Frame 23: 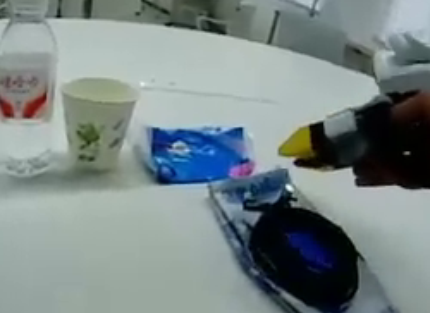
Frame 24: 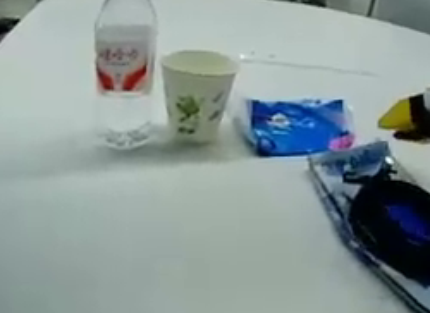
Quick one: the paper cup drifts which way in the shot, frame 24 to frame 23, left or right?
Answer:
Left
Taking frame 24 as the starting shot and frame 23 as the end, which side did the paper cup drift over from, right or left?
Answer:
Right
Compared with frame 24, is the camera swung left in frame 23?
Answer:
No
